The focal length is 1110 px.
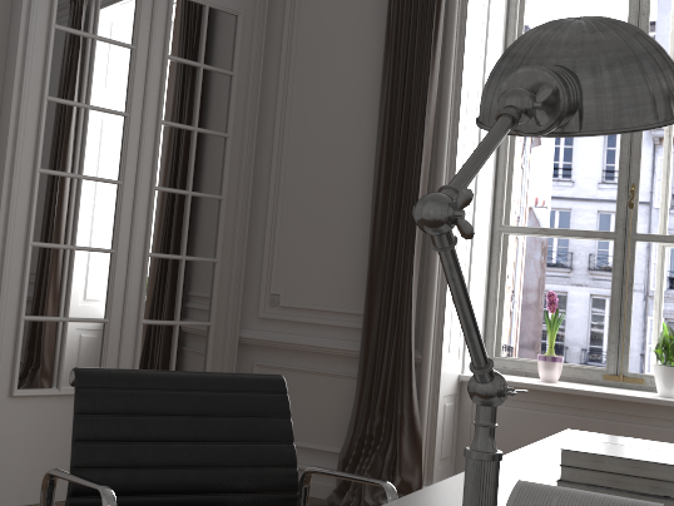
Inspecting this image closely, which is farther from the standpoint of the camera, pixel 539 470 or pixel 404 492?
pixel 404 492

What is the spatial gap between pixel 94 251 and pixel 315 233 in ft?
4.13

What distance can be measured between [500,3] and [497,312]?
5.68 ft

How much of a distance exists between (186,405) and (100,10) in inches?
132

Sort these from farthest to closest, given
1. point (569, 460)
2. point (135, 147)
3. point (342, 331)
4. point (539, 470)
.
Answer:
point (342, 331)
point (135, 147)
point (539, 470)
point (569, 460)

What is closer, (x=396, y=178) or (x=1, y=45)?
(x=1, y=45)

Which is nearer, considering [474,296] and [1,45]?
[1,45]

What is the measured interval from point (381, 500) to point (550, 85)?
461 cm

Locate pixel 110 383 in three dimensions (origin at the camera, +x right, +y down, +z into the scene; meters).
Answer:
(-0.45, 0.26, 2.18)

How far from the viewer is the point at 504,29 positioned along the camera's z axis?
6226mm

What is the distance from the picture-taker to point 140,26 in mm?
5349

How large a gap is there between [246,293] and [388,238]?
912 millimetres

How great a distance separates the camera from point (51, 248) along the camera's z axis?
5.02 m

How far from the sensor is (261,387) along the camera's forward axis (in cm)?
236

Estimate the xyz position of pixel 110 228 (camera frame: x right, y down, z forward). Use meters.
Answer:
(-1.09, -0.12, 5.28)

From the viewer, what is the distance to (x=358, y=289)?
5805mm

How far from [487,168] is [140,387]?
13.5 ft

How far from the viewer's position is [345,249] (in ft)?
19.2

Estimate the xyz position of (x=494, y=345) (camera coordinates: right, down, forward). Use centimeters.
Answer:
(86, 50, 619)

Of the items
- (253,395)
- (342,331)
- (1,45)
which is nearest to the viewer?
(253,395)

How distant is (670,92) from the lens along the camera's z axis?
112cm

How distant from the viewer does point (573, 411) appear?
569cm

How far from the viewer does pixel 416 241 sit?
5.56 meters
